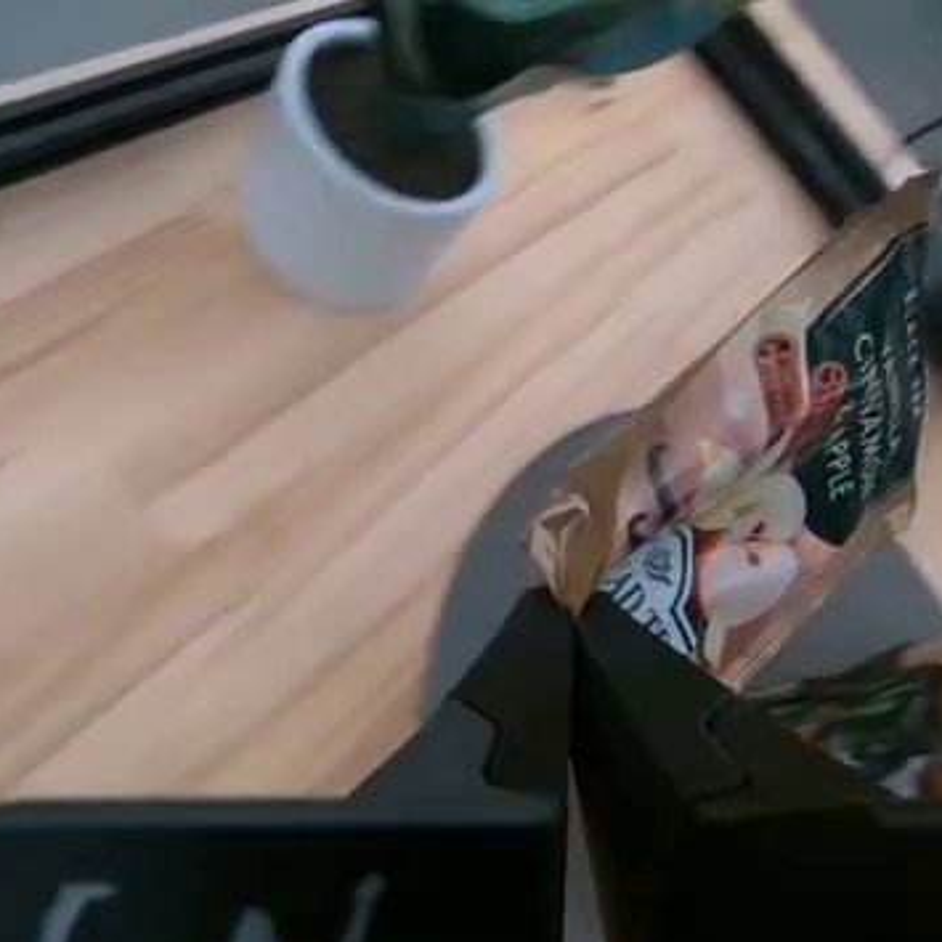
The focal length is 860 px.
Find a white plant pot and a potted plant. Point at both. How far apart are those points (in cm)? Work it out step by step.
White plant pot: pixel (351, 237), depth ≈ 34.1 cm
Potted plant: pixel (372, 168), depth ≈ 33.1 cm
Offset across the image ≈ 2.6 cm
Depth offset = 34.1 - 33.1 = 1.0 cm
Distance = sqrt(offset across the image^2 + depth offset^2) = sqrt(2.6^2 + 1.0^2) = 2.8 cm
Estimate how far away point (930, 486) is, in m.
0.571
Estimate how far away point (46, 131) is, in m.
0.326
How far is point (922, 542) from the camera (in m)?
0.543
